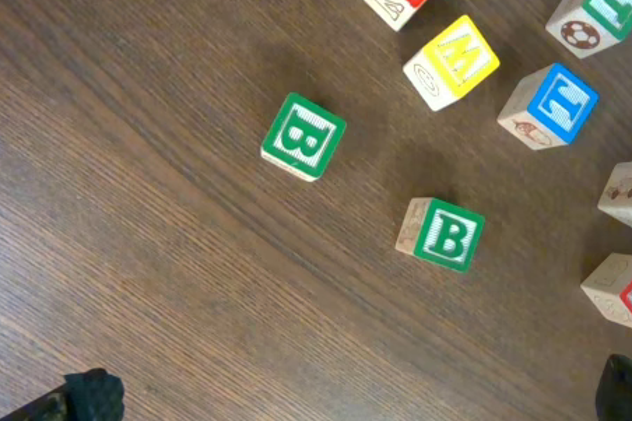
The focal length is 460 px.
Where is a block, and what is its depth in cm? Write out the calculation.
Pixel: (455, 62)
Opposite edges: (418, 92), (483, 39)
Span in pixels = √((483 - 418)² + (92 - 39)²) = 84 px
Real span ≈ 4.0 cm
Distance = focal length × real span / span in pixels = 460 × 4.0 / 84 = 21.9 cm
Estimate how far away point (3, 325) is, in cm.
21.6
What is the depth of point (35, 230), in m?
0.216
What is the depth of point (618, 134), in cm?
26.8
